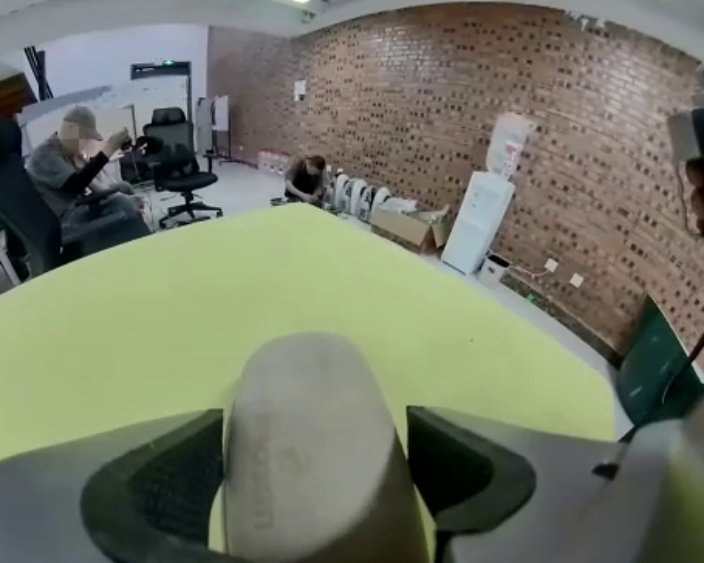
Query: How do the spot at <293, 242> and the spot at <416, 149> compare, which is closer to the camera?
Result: The spot at <293, 242>.
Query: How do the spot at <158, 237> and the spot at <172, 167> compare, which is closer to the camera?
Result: The spot at <158, 237>.
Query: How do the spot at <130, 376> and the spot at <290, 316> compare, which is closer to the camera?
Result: The spot at <130, 376>.
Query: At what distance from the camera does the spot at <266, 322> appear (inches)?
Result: 7.5 inches.
